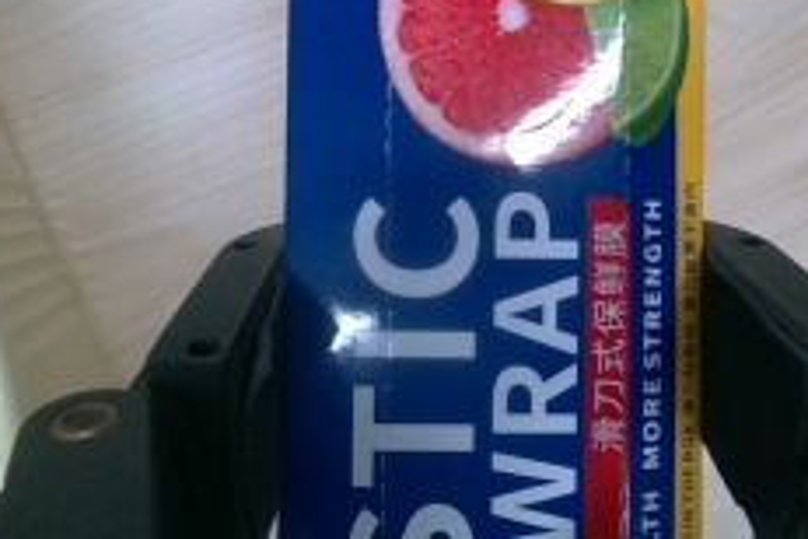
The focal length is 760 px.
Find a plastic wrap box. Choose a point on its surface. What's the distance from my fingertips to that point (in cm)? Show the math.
Where the fingertips would meet: at (481, 281), depth ≈ 11.4 cm
Plastic wrap box: at (491, 162), depth ≈ 9.0 cm
Ahead = object depth - fingertip depth = 9.0 - 11.4 = -2.4 cm
Right of the fingertips ≈ -0.1 cm
Down from the fingertips ≈ -1.6 cm
Straight-line distance = √(ahead² + right² + down²) = √((-2.4)² + (-0.1)² + (-1.6)²) = 2.9 cm
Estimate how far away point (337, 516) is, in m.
0.09
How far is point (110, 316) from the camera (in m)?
0.31
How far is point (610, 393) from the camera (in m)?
0.09
